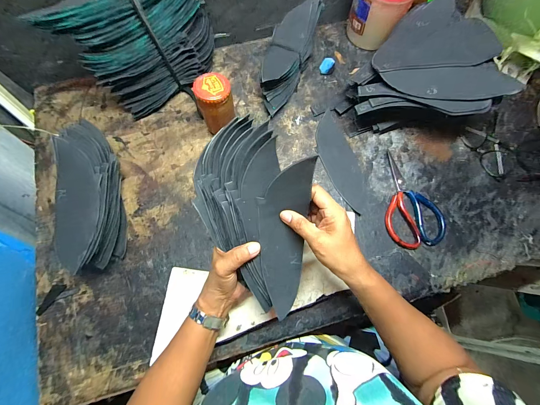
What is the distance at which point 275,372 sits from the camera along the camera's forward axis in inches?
11.42

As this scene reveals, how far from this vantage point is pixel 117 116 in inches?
20.62

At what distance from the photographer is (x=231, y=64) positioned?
563 millimetres

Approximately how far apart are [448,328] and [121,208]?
135.6 centimetres

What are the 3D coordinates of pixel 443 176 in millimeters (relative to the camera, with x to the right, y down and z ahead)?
(342, -50, 485)

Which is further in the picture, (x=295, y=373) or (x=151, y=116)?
(x=151, y=116)

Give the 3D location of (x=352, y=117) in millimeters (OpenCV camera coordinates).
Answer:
(173, -177, 518)

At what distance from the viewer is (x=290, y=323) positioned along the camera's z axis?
15.96 inches

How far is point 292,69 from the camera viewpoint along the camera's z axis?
494 millimetres

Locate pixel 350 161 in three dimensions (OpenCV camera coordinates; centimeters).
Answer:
(16.0, -8.1, 49.1)

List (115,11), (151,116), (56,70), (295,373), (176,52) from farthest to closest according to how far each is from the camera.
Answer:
(56,70)
(151,116)
(176,52)
(115,11)
(295,373)

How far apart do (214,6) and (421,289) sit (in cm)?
68.4

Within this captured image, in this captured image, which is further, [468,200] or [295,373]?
[468,200]

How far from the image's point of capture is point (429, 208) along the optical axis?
0.47 metres

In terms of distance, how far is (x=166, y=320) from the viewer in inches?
15.34

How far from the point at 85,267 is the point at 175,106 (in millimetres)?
353

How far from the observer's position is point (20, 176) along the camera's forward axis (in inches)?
18.35

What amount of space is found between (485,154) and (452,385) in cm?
44.9

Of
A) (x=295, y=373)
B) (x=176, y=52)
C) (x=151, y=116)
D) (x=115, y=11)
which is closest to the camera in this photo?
(x=295, y=373)

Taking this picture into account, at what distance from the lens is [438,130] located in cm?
51.5

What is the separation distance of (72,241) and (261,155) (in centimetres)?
32.0

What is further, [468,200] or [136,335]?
[468,200]

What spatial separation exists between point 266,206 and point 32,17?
418 mm
